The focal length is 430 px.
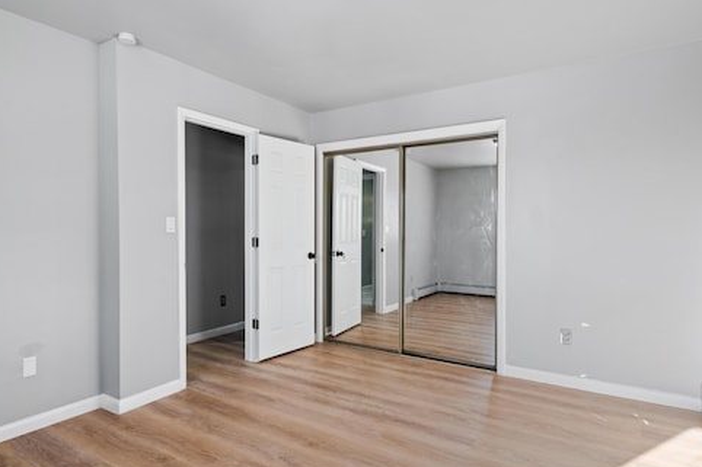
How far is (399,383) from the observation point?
11.2 feet

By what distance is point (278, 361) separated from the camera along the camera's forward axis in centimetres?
396

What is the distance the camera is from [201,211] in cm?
477

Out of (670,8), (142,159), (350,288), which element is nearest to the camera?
(670,8)

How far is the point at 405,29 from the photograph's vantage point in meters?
2.76

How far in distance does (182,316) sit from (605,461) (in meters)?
2.88

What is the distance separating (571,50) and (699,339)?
7.08ft

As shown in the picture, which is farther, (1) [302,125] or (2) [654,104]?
(1) [302,125]

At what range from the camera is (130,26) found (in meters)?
2.68

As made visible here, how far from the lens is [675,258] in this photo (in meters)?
3.01

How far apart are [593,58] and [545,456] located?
274 centimetres

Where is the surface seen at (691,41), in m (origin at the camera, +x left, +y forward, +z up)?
(-2.26, 2.93, 1.28)

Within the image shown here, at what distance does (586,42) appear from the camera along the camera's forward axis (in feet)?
9.71

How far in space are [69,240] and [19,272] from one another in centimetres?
34

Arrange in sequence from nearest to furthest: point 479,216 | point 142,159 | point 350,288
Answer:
point 142,159
point 479,216
point 350,288

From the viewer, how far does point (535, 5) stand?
2469 millimetres

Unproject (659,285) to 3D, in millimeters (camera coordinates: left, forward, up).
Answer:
(-2150, 3062, -368)

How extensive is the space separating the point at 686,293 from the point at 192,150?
4506mm

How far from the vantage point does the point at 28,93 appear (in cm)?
256

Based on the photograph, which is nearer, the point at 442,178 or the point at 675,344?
the point at 675,344

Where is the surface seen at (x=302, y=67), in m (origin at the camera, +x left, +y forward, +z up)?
(0.39, 3.39, 1.31)

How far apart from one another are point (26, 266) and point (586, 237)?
382 cm
